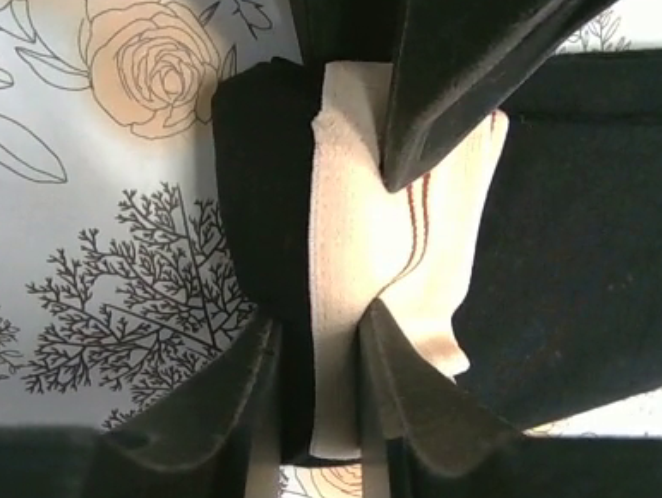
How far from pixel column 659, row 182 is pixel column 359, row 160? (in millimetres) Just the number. 96
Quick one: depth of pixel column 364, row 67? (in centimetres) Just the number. 12.8
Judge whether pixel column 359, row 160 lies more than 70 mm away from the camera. yep
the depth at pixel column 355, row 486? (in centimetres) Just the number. 17.6
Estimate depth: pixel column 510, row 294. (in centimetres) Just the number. 16.5
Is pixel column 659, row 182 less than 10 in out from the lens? yep
